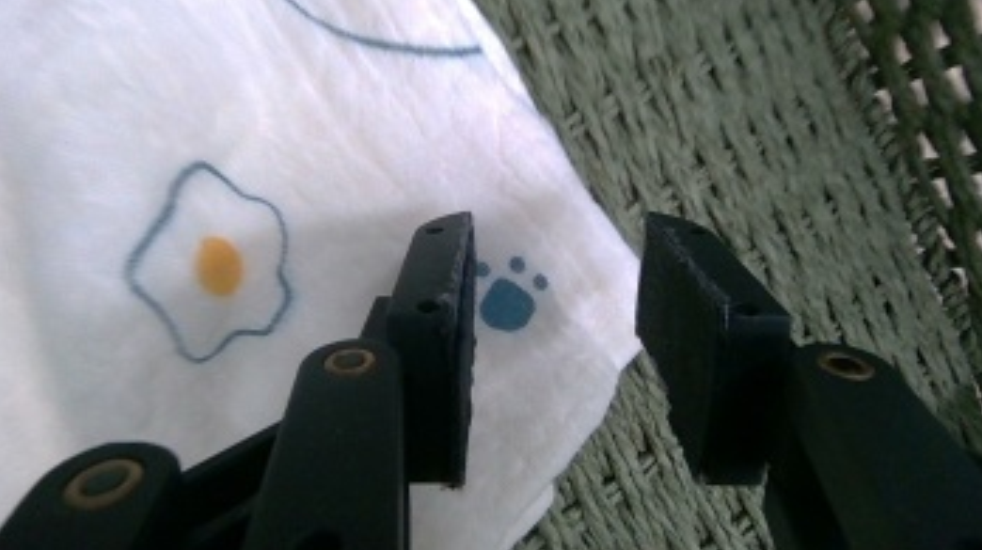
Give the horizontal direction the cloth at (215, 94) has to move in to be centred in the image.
right
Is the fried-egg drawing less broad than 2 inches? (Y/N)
Y
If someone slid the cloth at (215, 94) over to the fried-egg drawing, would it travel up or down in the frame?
down
